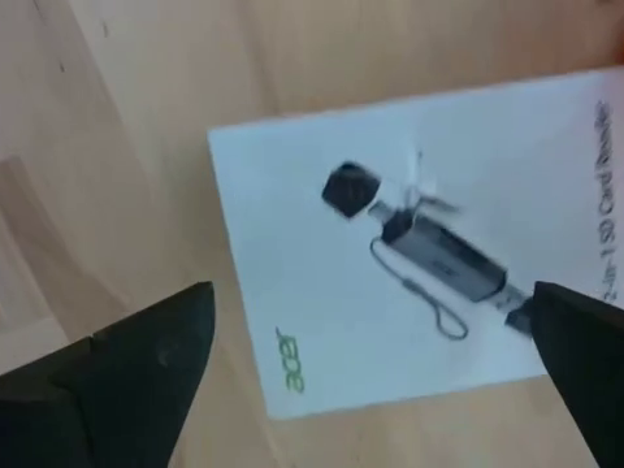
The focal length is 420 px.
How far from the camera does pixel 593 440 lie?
0.08 m

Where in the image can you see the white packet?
(450,247)

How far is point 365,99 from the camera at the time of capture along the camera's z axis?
0.12m

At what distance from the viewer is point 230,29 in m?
0.12

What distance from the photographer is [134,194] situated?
132mm

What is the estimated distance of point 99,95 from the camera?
126mm

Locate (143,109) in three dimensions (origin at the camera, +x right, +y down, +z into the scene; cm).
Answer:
(-4.9, -3.6, 12.7)

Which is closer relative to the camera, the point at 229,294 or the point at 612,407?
the point at 612,407

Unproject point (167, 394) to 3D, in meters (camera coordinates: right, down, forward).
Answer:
(-0.027, 0.031, 0.083)

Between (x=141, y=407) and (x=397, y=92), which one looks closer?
(x=141, y=407)

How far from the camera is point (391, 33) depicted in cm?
12.1

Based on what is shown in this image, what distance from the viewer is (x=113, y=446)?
0.221 feet

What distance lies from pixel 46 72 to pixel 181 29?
41mm

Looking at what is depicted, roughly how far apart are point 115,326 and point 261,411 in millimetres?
80

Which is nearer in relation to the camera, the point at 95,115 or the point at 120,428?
the point at 120,428

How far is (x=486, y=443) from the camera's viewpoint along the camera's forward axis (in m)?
0.15

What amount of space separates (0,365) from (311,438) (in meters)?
0.10

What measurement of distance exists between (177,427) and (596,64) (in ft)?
0.49
